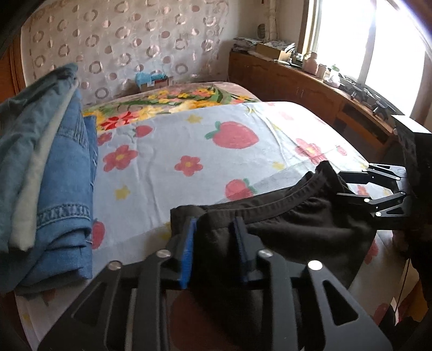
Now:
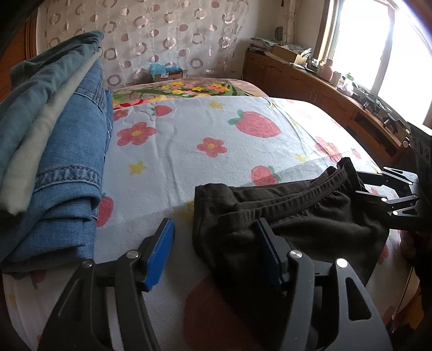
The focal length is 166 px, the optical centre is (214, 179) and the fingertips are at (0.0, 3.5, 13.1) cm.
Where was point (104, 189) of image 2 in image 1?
[96, 215]
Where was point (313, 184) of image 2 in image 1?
[288, 193]
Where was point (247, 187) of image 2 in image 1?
[220, 204]
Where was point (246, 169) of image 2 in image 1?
[221, 185]
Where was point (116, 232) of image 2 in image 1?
[109, 253]
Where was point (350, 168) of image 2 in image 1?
[329, 171]
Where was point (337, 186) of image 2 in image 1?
[314, 192]
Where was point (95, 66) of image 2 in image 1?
[74, 100]
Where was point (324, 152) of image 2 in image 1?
[305, 154]
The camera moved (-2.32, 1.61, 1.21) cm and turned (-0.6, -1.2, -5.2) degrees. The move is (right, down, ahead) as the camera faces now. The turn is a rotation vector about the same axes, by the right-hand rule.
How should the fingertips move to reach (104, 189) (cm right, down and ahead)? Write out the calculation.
Same point in image 1: (96, 215)
Lens distortion: too large to triangulate
Estimated depth ≈ 13.7 cm
Right of the camera ≈ -10.8 cm
Down from the camera ≈ 1.0 cm
Offset = (right, down, depth) − fingertips = (-10.8, 1.0, 13.7) − (0.0, 3.5, 13.1) = (-10.8, -2.5, 0.6) cm
Would closing now pinch that exact spot? no
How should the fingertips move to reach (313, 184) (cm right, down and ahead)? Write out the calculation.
Same point in image 1: (288, 193)
Lens distortion: too large to triangulate
Estimated depth ≈ 15.6 cm
Right of the camera ≈ 10.5 cm
Down from the camera ≈ 0.5 cm
Offset = (right, down, depth) − fingertips = (10.5, 0.5, 15.6) − (0.0, 3.5, 13.1) = (10.5, -3.0, 2.5) cm
Would closing now pinch that exact spot? no
